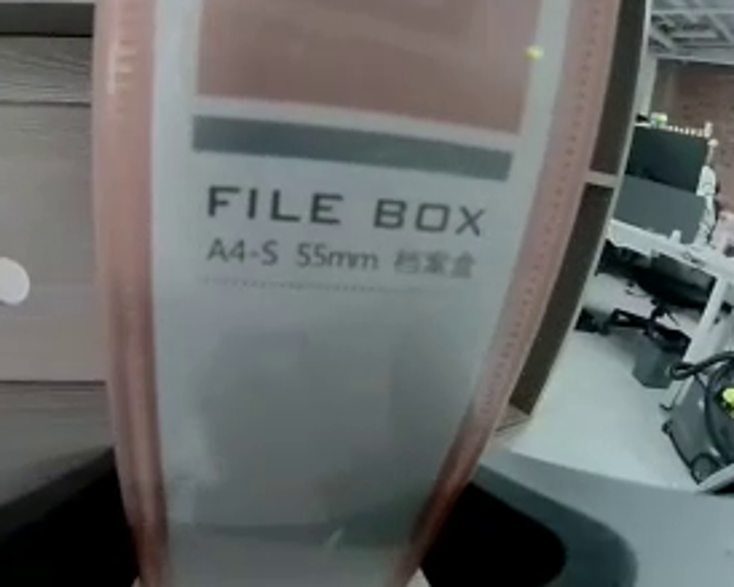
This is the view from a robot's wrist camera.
Question: The surface at (95, 325) is how far from the surface at (609, 363) in mm? Format: JSON
Answer: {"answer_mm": 2610}

Question: How far away does the surface at (17, 188) sit from the point where this was shot in mm? Format: JSON
Answer: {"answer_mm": 249}

Question: Estimate how far from the lens the surface at (609, 363) is. (Unit: mm) Format: JSON
Answer: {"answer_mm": 2295}

